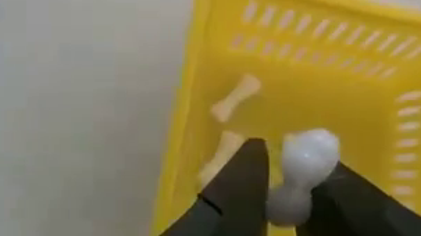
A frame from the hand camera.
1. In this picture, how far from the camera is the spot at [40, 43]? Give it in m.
About 0.201 m.
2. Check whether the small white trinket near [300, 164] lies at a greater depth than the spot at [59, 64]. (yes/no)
No.
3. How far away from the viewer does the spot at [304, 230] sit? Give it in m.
About 0.093 m.
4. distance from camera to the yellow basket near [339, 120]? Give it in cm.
About 20.3 cm.
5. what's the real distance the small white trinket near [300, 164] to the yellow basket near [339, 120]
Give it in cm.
About 11.8 cm.
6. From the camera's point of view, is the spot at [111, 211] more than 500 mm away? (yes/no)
No.
